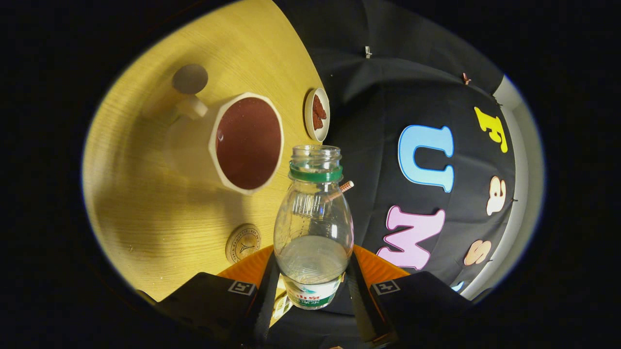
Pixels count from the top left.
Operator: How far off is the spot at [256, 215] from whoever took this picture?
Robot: 30.8 cm.
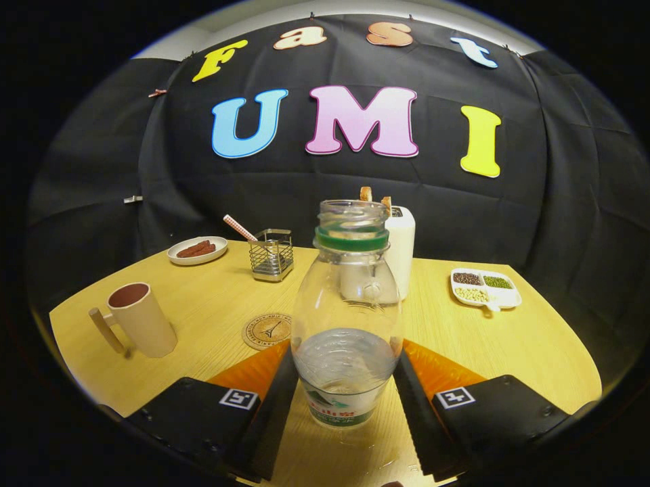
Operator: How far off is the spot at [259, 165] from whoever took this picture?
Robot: 71.6 cm.
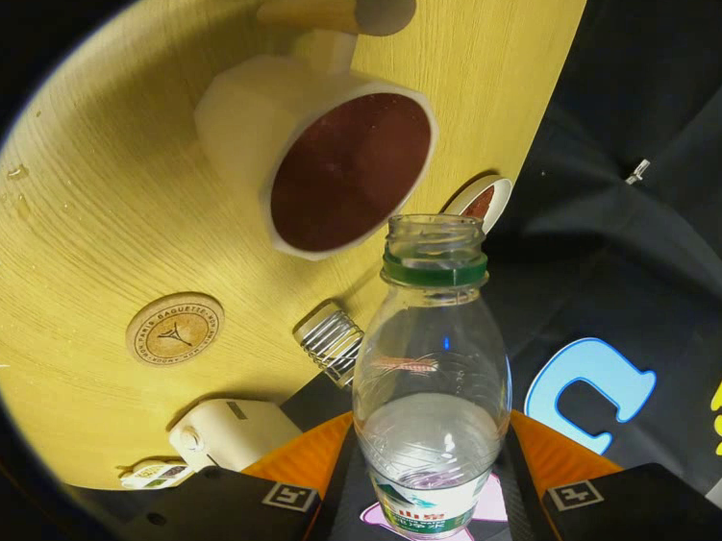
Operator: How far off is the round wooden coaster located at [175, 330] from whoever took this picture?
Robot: 26.2 cm.
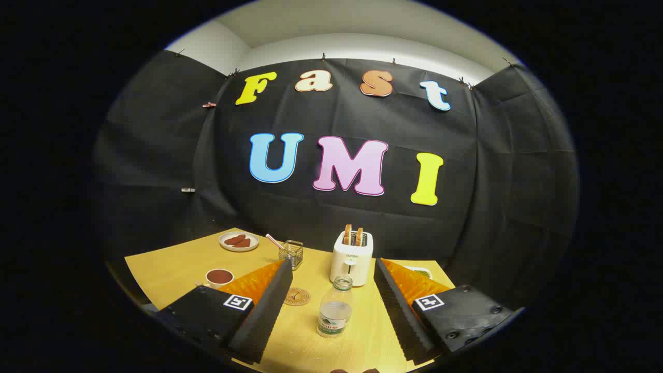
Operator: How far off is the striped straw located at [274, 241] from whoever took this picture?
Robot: 55.2 cm.
